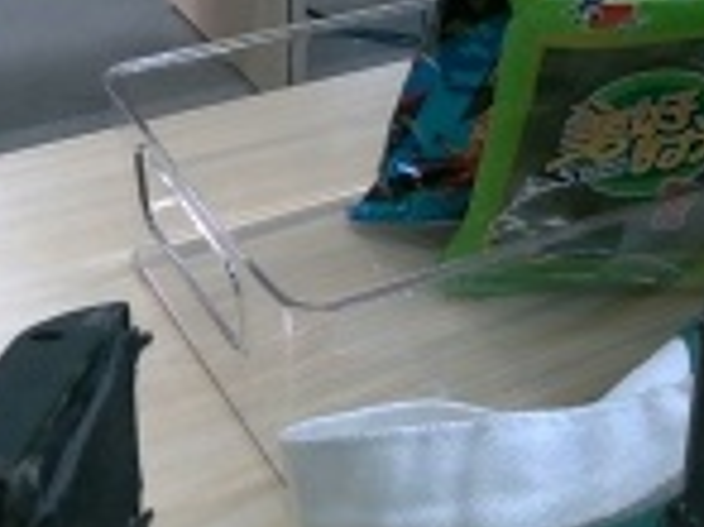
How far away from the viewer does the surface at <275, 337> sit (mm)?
About 266 millimetres
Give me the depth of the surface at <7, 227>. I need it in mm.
About 415 millimetres
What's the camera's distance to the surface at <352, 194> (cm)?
About 43.6 centimetres
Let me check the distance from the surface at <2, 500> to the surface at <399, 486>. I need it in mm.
About 126 millimetres
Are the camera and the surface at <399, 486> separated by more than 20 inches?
No
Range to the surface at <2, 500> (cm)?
About 6.7 centimetres
